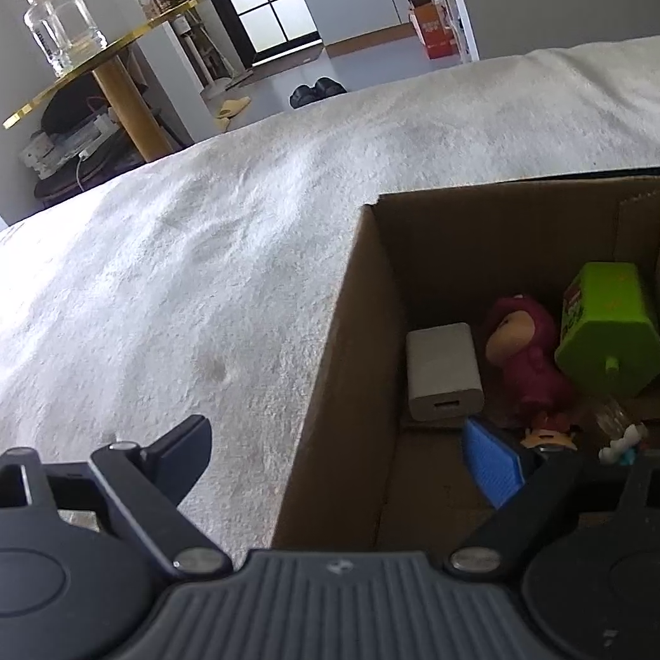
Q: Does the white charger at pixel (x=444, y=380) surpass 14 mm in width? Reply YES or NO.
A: YES
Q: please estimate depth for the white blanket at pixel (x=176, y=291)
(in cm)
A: 43
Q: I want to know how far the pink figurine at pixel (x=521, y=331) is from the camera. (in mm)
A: 209
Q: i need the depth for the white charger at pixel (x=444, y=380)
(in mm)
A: 217
